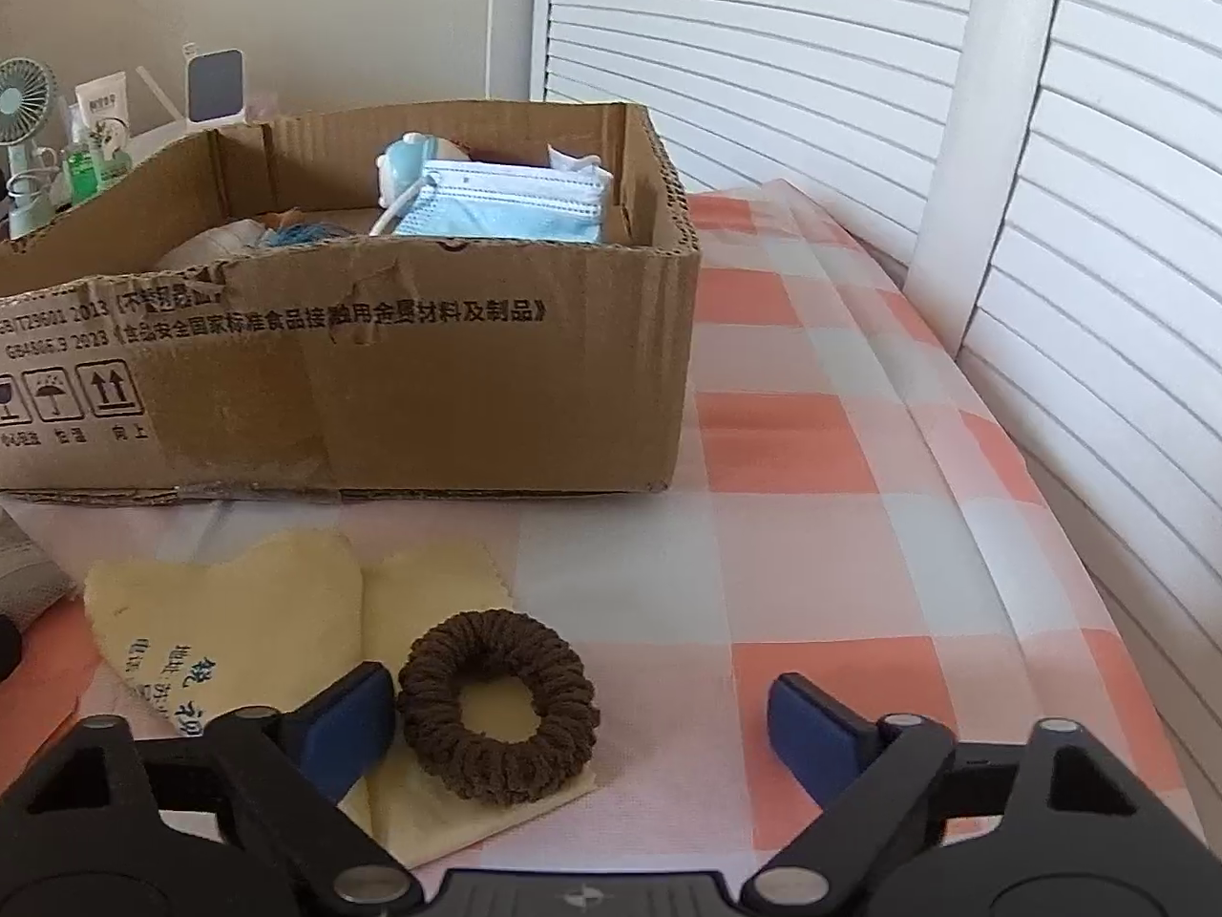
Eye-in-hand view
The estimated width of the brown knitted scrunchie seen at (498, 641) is 1.6 inches.
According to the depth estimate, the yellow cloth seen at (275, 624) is 6.3 inches from the camera.
